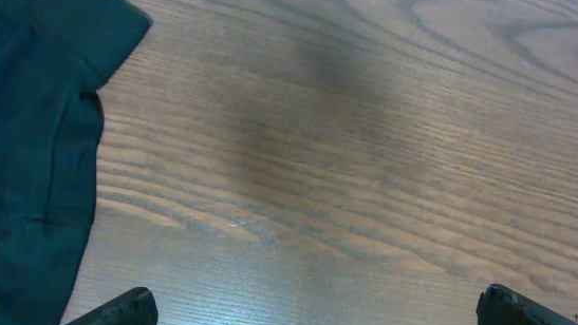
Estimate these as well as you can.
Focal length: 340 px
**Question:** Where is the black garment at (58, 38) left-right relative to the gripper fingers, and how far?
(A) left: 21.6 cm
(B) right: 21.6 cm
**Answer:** A

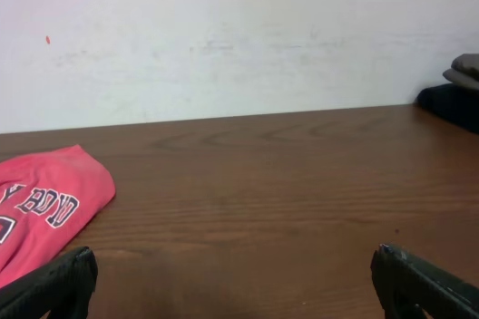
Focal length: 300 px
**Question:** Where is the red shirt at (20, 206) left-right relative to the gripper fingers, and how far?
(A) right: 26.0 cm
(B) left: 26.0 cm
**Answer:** B

